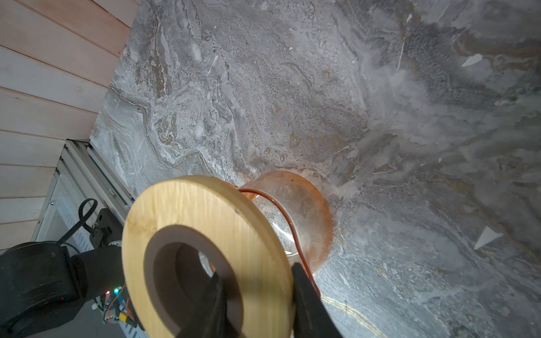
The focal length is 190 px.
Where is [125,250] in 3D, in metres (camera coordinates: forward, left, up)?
(0.101, 0.080, -0.042)

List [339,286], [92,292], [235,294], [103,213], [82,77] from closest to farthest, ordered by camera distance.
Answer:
[235,294]
[339,286]
[92,292]
[103,213]
[82,77]

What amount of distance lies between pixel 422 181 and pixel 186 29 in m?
0.36

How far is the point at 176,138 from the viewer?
28.2 centimetres

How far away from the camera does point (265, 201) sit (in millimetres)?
224

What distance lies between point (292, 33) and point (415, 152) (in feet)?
0.57

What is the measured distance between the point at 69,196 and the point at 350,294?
1.795 ft

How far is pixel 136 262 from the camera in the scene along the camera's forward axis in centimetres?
9.9

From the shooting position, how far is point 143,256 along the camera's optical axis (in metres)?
0.10

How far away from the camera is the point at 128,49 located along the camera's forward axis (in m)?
0.34

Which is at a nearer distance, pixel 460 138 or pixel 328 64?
pixel 460 138

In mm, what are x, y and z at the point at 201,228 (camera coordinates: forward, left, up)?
(80, 30, -24)

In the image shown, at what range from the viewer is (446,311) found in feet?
0.54

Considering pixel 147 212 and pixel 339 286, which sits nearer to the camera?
pixel 147 212

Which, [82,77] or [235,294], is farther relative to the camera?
[82,77]

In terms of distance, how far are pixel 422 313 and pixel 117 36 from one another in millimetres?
641

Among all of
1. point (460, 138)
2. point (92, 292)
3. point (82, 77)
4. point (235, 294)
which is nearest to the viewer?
point (235, 294)

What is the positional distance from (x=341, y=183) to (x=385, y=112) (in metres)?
0.07

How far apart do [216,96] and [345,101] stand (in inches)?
6.45

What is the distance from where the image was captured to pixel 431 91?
6.85 inches

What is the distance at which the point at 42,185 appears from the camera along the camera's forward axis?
1.360 ft

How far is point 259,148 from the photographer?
0.23 meters

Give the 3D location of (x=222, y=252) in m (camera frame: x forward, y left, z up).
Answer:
(0.078, 0.020, -0.032)
